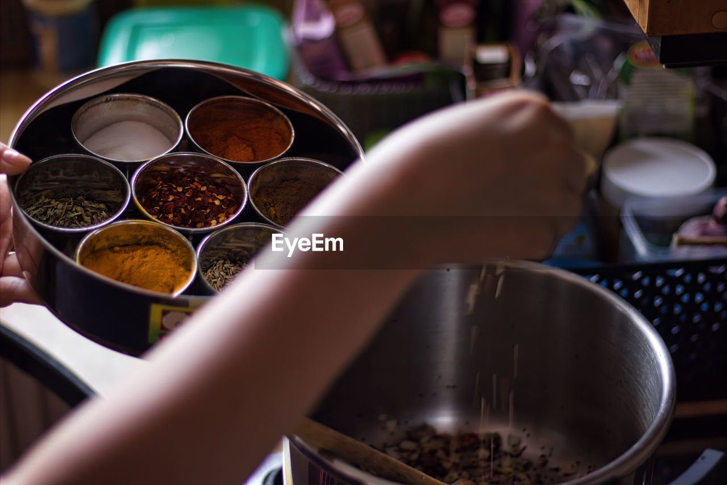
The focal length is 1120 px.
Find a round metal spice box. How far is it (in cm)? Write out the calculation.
Location: (180, 95)
Opposite edges: (41, 295), (262, 74)
Span in the image = √((262 - 41)² + (295 - 74)²) = 313 px
Actual span ≈ 16.9 cm
Distance = focal length × actual span / span in the image = 1120 × 16.9 / 313 = 60.5 cm
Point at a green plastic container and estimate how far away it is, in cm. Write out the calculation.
Location: (199, 37)
Opposite edges: (104, 34), (283, 38)
Span in the image = √((283 - 104)² + (38 - 34)²) = 179 px
Actual span ≈ 21.6 cm
Distance = focal length × actual span / span in the image = 1120 × 21.6 / 179 = 135.2 cm
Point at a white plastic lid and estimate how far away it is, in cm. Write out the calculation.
Location: (654, 170)
Opposite edges: (602, 175), (714, 165)
Span in the image = √((714 - 602)² + (175 - 165)²) = 112 px
Actual span ≈ 9.3 cm
Distance = focal length × actual span / span in the image = 1120 × 9.3 / 112 = 93.0 cm
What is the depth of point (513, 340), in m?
0.73
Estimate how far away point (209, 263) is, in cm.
57.4
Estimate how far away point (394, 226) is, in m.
0.47
